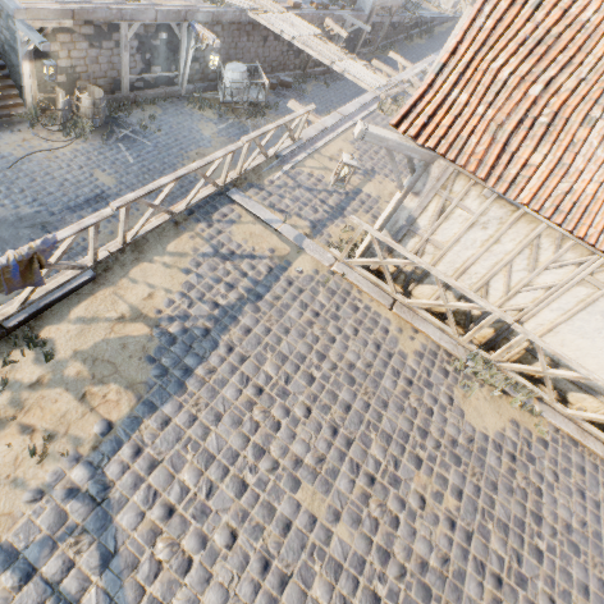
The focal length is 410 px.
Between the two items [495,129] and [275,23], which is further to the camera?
[275,23]

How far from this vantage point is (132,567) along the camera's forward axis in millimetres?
4487

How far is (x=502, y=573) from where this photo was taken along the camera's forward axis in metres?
6.17

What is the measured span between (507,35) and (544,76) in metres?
0.92

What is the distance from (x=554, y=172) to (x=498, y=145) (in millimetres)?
947

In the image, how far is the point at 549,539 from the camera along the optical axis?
6.80 m

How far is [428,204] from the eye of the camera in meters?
7.52

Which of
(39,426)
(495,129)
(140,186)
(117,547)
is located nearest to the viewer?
(117,547)

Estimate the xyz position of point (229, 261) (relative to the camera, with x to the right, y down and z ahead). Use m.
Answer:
(-1.39, -0.79, 7.64)

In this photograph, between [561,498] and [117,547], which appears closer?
[117,547]

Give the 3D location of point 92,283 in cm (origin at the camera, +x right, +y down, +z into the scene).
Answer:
(-334, -31, 623)

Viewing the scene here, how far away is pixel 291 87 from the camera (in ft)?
70.5

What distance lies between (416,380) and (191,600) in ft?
15.8

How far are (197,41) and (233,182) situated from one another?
992 centimetres

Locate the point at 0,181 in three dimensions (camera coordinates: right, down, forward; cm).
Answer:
(-856, -343, 1061)

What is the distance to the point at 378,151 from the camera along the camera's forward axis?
1291cm

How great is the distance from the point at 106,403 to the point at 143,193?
316cm

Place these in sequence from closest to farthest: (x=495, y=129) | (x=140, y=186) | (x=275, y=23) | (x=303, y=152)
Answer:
1. (x=495, y=129)
2. (x=303, y=152)
3. (x=140, y=186)
4. (x=275, y=23)

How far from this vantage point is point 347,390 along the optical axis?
22.8 feet

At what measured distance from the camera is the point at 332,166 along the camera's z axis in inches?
443

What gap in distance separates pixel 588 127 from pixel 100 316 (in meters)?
8.12

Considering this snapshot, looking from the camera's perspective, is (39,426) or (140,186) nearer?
(39,426)

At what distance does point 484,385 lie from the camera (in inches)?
325
